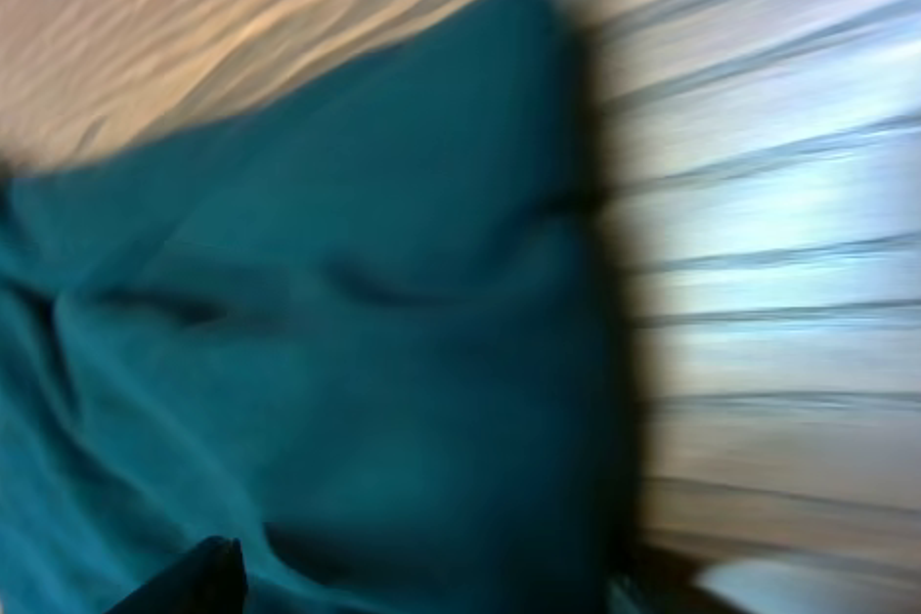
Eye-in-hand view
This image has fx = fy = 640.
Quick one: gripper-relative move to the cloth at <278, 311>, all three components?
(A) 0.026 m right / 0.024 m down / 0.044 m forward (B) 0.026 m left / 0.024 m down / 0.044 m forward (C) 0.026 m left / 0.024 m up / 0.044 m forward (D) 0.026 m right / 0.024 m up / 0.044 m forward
(C) 0.026 m left / 0.024 m up / 0.044 m forward
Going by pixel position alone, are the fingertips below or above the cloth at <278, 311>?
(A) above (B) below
(B) below
